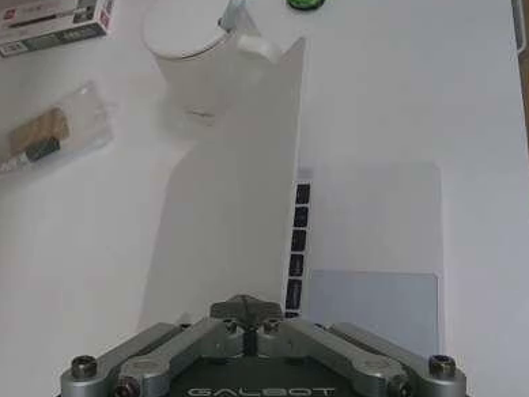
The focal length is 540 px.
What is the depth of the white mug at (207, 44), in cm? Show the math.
Actual size ~ 8.1 cm
Endpoints: (164, 76), (248, 15)
Size in the image = sqrt((248 - 164)**2 + (76 - 15)**2) = 104 px
Distance = focal length * actual size / size in the image = 540 * 8.1 / 104 = 42.1 cm
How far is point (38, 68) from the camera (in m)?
0.603
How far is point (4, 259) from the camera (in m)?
0.497
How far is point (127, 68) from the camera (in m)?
0.554
